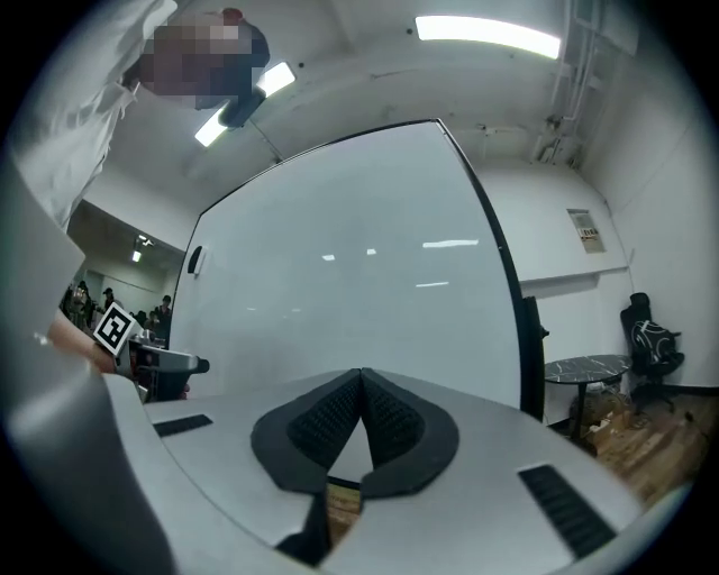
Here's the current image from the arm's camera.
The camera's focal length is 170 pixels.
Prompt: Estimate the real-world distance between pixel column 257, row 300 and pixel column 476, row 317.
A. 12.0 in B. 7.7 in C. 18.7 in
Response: C.

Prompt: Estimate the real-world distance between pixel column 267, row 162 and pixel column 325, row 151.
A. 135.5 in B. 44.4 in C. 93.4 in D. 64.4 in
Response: C.

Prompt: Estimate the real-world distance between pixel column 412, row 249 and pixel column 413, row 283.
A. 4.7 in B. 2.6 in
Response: B.

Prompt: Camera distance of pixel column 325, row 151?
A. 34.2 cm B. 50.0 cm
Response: B.

